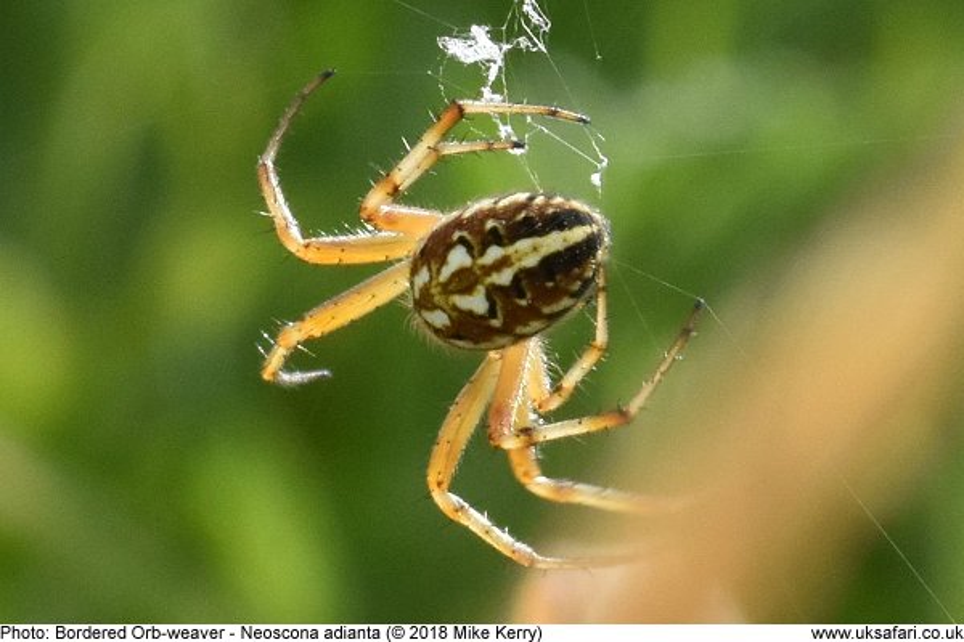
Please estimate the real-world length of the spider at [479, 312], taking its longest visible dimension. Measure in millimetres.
20 mm

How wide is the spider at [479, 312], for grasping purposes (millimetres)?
13 mm

